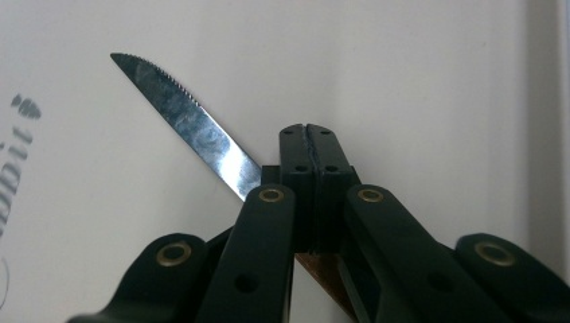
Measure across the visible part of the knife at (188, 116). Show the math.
Physical size: about 1.5 cm
Opposite edges: (174, 130), (199, 106)
Size in pixels = sqrt((199 - 174)^2 + (130 - 106)^2) = 35 px
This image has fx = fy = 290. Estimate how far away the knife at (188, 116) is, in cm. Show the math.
Depth = focal length * physical size / size in pixels = 290 * 1.5 / 35 = 12.4 cm
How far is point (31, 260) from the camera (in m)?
0.124
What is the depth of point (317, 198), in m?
0.083
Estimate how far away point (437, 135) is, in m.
0.105
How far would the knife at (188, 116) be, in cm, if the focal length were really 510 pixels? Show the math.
Depth = focal length * physical size / size in pixels = 510 * 1.5 / 35 = 21.9 cm
